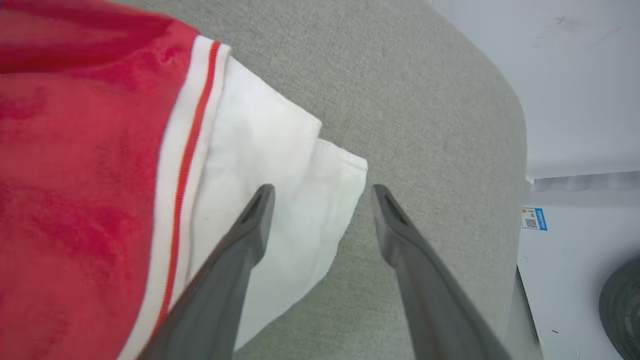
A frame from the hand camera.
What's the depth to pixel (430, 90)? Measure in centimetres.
20 cm
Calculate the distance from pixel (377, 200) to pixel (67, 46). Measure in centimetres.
14 cm
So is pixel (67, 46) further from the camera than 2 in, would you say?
Yes
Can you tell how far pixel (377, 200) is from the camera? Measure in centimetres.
10 cm
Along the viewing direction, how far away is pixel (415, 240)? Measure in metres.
0.08 m
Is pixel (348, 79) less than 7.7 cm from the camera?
No
